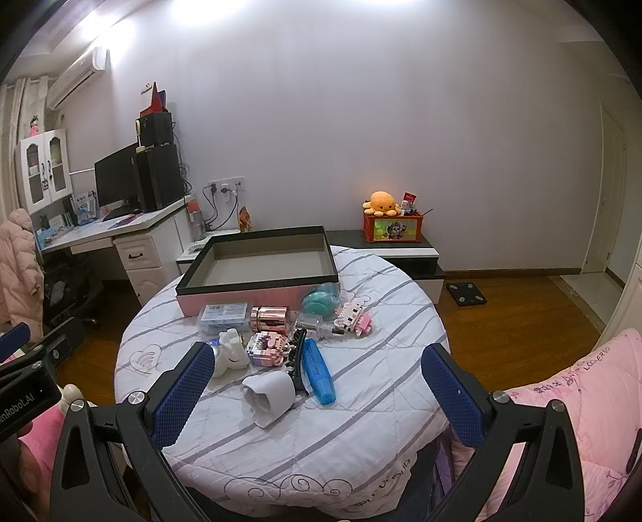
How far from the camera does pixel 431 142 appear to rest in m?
1.251

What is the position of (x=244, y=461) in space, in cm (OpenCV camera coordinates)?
(-7.3, 18.8, 19.1)

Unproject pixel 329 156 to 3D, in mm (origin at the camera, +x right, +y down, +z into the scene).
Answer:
(76, -698, 1335)

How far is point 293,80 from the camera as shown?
1.098 meters

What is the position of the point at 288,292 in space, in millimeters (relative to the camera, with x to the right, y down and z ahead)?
(-44, 28, 390)

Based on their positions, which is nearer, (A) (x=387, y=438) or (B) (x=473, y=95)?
(A) (x=387, y=438)

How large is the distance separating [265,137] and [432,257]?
46.08 inches

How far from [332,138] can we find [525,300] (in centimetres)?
181.2

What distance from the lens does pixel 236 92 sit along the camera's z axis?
112.1cm

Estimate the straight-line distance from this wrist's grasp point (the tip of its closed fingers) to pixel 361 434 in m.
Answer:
0.161

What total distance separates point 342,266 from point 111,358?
160.0cm

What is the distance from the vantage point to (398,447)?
0.201m

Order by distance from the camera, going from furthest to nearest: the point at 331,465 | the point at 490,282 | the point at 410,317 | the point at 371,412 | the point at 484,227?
the point at 490,282
the point at 484,227
the point at 410,317
the point at 371,412
the point at 331,465

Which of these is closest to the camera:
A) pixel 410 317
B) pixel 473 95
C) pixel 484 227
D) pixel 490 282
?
pixel 410 317

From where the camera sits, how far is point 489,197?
1.384 metres

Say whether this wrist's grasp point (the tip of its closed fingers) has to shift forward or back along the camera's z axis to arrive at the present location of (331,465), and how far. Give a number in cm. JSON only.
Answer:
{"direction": "forward", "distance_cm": 6.0}

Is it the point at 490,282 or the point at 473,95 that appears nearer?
the point at 473,95

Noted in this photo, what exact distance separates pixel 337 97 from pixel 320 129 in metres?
0.226

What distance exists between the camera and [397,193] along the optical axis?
4.699 ft

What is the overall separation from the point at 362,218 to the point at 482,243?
974 mm

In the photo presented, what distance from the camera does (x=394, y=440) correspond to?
8.13 inches

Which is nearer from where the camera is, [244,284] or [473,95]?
[244,284]

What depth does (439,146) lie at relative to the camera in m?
1.256

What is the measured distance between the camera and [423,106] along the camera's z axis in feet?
3.725

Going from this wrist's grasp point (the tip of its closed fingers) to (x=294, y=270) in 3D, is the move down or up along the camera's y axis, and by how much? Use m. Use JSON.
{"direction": "up", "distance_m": 0.046}

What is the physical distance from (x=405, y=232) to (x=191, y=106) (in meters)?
1.535

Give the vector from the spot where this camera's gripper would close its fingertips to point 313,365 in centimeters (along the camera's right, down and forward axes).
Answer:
(-0.4, 7.4, 16.2)
